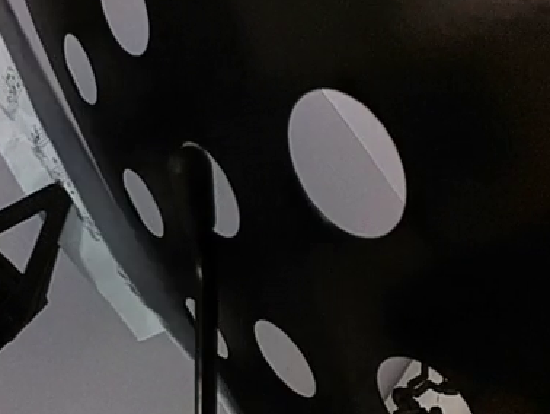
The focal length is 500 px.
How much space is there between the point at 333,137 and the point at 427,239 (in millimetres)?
21

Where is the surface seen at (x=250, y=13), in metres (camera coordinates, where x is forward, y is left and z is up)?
(0.076, 0.003, 0.031)

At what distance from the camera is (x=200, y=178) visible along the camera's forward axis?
11.0 cm

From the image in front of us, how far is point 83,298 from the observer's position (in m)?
0.540

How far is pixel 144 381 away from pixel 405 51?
0.590 m

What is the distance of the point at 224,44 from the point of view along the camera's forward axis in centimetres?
8.5

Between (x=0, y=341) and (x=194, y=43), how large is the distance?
8.53 inches

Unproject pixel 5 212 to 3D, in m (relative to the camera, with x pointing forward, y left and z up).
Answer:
(0.240, 0.143, -0.003)

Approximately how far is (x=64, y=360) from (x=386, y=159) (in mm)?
553

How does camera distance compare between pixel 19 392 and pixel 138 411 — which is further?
pixel 138 411

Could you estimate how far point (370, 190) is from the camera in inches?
2.95

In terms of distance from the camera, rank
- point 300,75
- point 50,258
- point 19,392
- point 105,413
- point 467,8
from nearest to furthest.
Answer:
1. point 467,8
2. point 300,75
3. point 50,258
4. point 19,392
5. point 105,413

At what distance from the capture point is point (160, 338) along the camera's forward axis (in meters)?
0.586

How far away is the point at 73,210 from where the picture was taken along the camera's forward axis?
0.825ft

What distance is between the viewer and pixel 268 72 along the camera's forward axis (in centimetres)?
8.0

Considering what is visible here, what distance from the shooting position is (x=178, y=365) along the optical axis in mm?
596

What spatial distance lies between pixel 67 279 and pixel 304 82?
1.724 feet

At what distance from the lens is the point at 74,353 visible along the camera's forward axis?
530 mm

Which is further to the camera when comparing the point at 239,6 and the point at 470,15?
the point at 239,6

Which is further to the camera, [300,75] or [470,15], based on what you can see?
[300,75]

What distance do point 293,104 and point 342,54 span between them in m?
0.015

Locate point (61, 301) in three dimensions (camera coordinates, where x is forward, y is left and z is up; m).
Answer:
(0.526, 0.241, -0.108)

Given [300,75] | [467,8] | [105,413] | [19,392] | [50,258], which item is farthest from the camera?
[105,413]
